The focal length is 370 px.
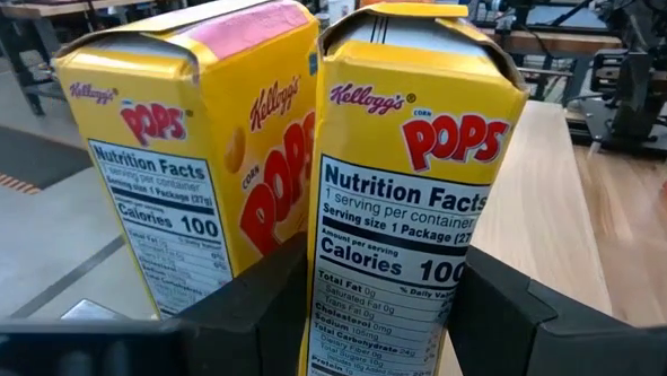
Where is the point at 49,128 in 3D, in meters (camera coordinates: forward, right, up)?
(2.819, -2.170, 0.457)

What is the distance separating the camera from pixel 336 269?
84 mm

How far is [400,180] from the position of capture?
0.233 feet

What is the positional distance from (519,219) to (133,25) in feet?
0.72

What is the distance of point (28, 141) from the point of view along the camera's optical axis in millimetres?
2635

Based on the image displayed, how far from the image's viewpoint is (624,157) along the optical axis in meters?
0.58

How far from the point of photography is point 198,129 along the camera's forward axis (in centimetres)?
8.1

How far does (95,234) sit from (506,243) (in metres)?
2.03

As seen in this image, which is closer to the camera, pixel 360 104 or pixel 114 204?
pixel 360 104

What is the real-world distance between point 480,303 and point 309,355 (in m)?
0.05

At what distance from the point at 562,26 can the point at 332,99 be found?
71.35 inches

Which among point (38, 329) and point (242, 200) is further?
point (242, 200)

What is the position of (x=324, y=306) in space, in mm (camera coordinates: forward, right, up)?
(90, -2, -29)

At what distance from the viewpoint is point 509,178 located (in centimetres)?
26.1

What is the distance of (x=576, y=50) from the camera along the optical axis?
1376mm

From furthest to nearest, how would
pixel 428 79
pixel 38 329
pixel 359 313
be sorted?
pixel 359 313, pixel 428 79, pixel 38 329

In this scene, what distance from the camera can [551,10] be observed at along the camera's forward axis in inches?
73.39

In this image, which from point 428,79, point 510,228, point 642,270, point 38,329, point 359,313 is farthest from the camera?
point 642,270

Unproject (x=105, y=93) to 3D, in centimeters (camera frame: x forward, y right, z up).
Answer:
(8.3, -5.1, 2.1)

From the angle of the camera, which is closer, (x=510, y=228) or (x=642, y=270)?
(x=510, y=228)

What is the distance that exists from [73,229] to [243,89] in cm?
216.2

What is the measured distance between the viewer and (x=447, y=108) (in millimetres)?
64
